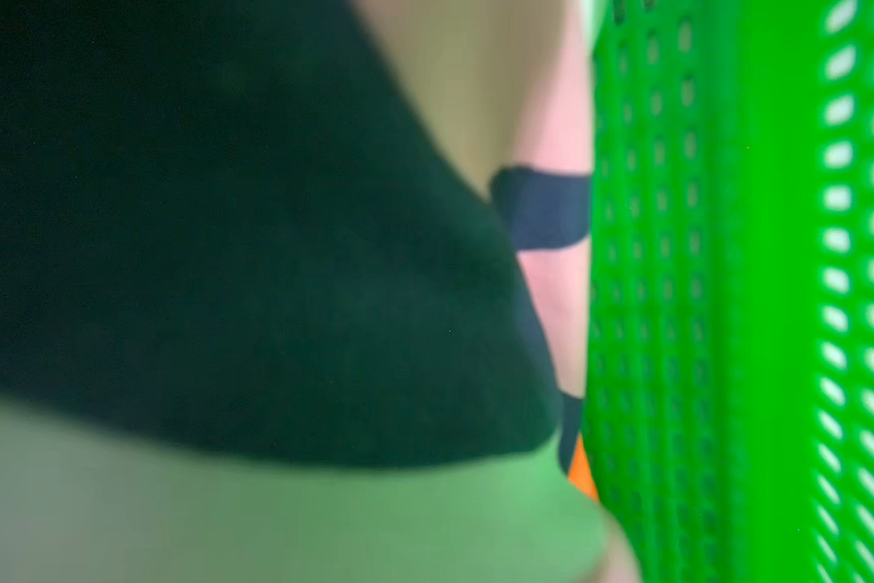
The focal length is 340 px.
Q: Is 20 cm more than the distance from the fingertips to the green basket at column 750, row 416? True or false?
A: True
